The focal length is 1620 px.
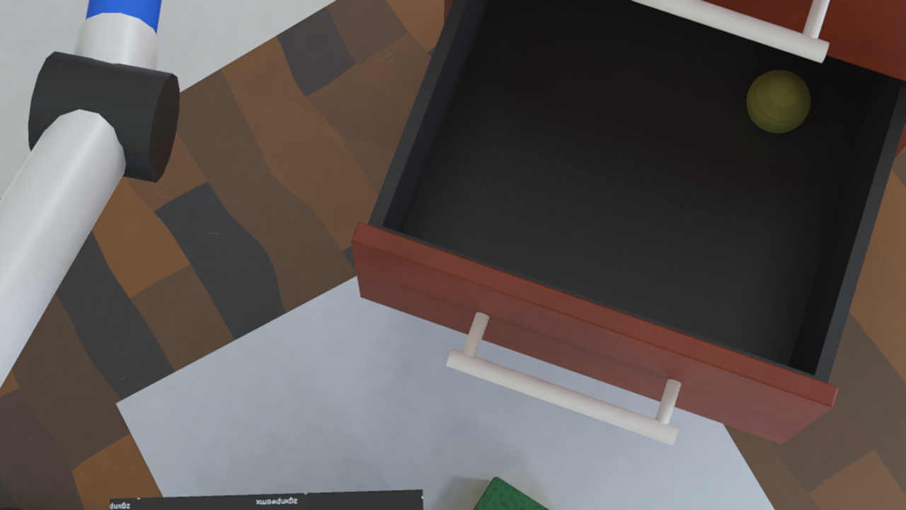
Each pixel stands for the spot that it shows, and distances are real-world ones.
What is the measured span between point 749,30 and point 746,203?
0.218m

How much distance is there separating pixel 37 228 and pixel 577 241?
0.337 meters

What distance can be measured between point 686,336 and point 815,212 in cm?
20.0

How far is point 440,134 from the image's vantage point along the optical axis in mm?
1038

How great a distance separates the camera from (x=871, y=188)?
3.027ft

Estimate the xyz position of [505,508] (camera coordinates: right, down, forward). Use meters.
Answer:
(0.041, 0.196, 1.249)

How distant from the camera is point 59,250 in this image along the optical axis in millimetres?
1013

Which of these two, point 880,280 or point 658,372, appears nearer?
point 658,372

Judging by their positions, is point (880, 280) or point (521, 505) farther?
point (880, 280)

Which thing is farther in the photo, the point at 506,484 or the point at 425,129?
the point at 506,484

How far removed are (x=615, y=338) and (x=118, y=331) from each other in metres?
0.555

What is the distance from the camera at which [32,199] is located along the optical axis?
3.341ft

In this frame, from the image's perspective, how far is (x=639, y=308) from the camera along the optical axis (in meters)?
1.010

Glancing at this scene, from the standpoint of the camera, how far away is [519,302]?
2.902ft

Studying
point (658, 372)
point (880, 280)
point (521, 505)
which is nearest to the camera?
point (658, 372)

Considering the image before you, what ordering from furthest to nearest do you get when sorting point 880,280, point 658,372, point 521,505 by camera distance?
point 880,280
point 521,505
point 658,372

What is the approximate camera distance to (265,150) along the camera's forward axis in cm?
135.2

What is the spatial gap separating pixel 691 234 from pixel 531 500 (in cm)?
31.8

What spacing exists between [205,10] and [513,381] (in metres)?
1.261

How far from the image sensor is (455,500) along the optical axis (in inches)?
50.29

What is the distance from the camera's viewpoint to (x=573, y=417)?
1296 mm

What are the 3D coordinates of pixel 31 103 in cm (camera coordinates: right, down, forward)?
(-28.0, -10.0, 107.5)

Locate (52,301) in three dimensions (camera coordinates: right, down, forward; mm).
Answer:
(-325, 38, 1316)
